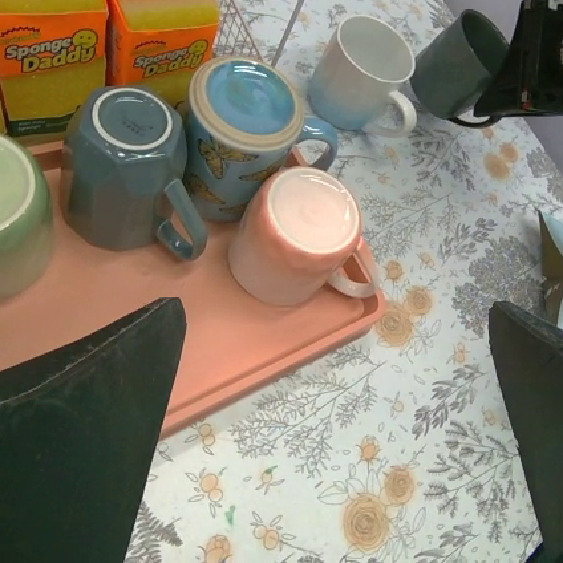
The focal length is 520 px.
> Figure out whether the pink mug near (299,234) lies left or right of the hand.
left
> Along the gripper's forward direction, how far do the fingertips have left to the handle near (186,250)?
16.6 cm
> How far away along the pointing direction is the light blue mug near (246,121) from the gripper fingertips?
21.2 cm
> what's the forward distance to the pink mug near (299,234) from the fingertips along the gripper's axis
16.0 cm
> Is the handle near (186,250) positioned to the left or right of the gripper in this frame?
left
